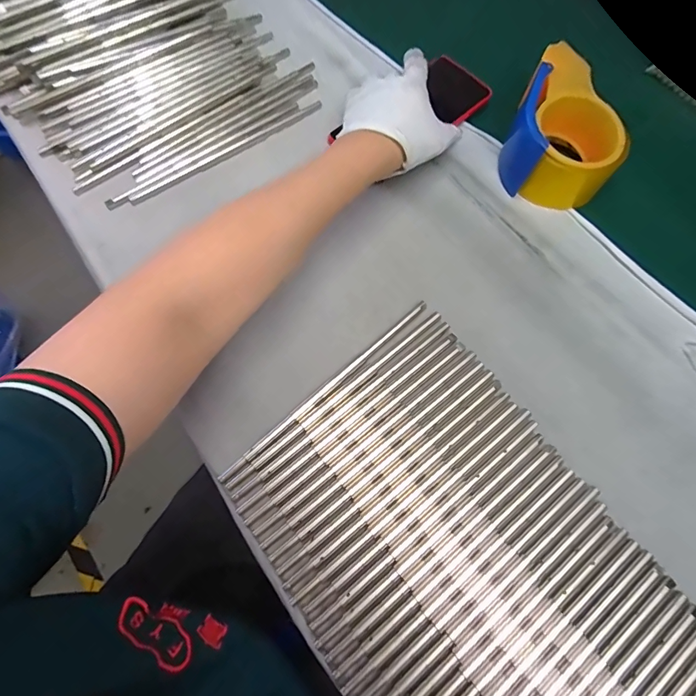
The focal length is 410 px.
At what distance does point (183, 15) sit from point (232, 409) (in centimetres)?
44.4

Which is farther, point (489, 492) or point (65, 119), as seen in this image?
point (65, 119)

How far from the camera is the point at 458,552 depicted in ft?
0.935

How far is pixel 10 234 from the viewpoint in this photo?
4.848 feet

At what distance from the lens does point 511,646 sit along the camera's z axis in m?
0.266

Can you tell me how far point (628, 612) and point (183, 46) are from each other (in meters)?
0.638

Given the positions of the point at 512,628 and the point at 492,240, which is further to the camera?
the point at 492,240

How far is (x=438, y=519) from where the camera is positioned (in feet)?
0.960

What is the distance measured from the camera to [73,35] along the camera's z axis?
43.2cm

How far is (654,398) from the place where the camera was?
32.1cm

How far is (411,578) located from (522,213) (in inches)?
12.76

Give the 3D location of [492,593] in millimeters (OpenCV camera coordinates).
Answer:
(97, 165, 277)

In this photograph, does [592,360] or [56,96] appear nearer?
[592,360]

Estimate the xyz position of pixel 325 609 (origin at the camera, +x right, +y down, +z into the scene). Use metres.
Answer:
(-0.015, 0.175, 0.276)

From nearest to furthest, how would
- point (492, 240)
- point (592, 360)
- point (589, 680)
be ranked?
point (589, 680) → point (592, 360) → point (492, 240)

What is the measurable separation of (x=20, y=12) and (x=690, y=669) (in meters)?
0.803

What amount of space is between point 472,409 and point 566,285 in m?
0.144

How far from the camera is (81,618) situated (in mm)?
189

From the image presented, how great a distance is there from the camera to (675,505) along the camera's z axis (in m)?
0.299

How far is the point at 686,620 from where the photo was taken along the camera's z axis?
269 mm

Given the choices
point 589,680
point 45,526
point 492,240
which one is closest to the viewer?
point 45,526

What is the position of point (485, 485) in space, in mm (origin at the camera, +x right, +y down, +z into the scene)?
(100, 100, 300)

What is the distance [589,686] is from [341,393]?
24.6 centimetres
